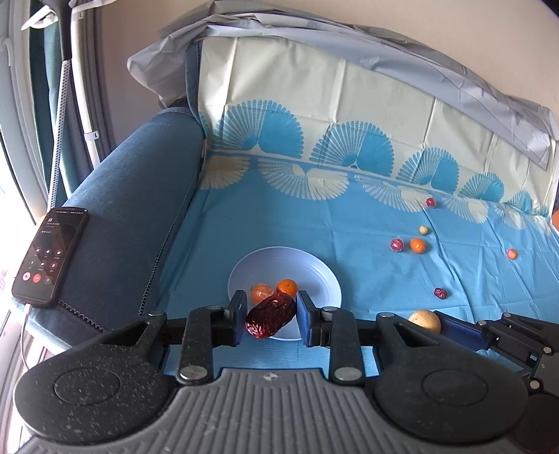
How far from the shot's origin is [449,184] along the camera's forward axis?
78.6 cm

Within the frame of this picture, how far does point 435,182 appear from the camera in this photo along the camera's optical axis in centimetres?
78.5

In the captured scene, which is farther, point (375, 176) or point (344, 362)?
point (375, 176)

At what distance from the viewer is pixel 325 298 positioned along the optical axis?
0.441 m

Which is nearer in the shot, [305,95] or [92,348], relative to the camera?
[92,348]

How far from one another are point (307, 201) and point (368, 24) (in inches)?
24.59

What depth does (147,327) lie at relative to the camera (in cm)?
8.1

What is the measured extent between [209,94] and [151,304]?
55.5 centimetres

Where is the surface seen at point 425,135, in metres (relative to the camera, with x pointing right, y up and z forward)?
(0.464, 0.290, 0.703)

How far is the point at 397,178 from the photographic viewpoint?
781 millimetres

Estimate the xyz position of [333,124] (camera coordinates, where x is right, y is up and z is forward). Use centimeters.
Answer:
(15.3, 29.0, 69.2)

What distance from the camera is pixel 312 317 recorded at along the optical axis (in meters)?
0.108

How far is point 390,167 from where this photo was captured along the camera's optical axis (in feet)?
2.503

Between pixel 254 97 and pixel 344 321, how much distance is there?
0.675 meters

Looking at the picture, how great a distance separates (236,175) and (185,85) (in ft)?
1.046

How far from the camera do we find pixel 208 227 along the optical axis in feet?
1.766

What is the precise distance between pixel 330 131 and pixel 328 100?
0.091 m

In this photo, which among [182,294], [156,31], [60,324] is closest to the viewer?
[60,324]

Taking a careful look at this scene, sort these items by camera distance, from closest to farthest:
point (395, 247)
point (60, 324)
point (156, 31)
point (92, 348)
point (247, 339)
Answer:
point (92, 348)
point (60, 324)
point (247, 339)
point (395, 247)
point (156, 31)

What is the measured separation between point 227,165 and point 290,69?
1.050ft

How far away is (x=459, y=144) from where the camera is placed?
0.708m

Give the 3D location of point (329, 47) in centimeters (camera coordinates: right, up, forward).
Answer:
(13.4, 46.9, 56.2)

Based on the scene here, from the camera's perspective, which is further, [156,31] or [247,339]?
[156,31]
